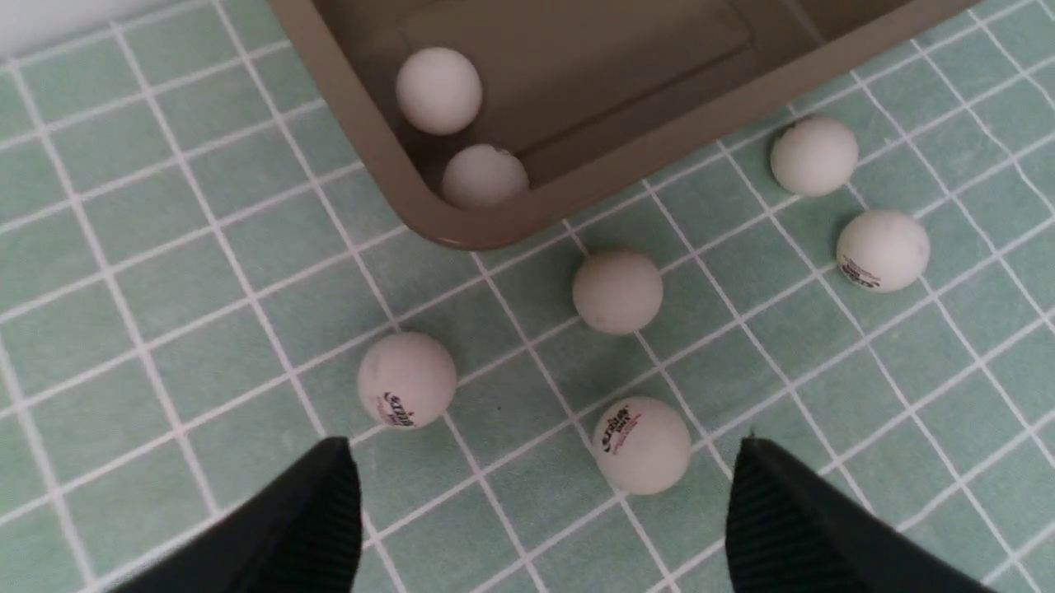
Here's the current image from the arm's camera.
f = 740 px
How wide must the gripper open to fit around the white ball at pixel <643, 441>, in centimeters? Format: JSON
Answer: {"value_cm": 3.9}
